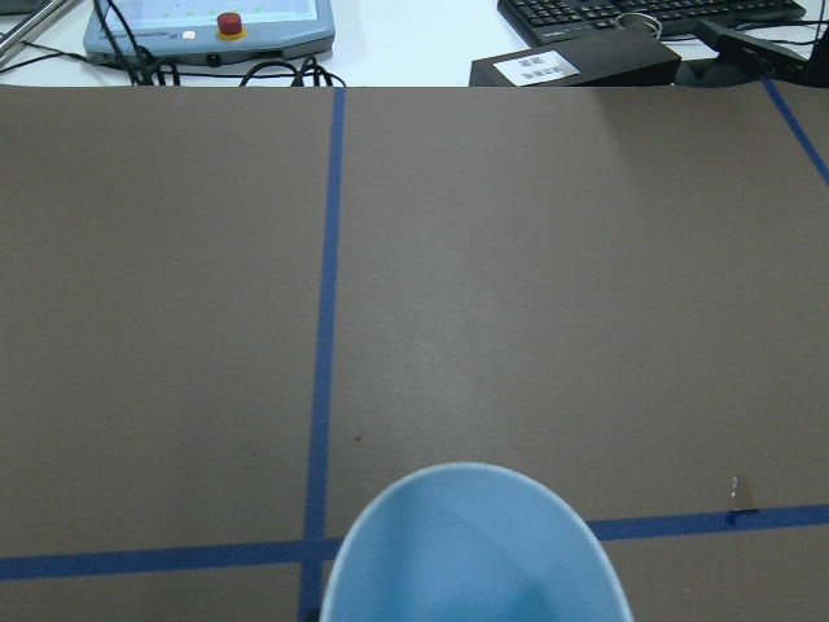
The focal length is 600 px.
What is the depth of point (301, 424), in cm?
32.5
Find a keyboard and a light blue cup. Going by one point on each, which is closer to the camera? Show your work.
Keyboard: at (542, 22), depth ≈ 80.2 cm
Light blue cup: at (464, 541), depth ≈ 18.6 cm
Depths: 18.6 < 80.2
Closer: light blue cup
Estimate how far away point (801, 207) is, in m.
0.457
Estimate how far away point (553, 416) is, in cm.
33.5
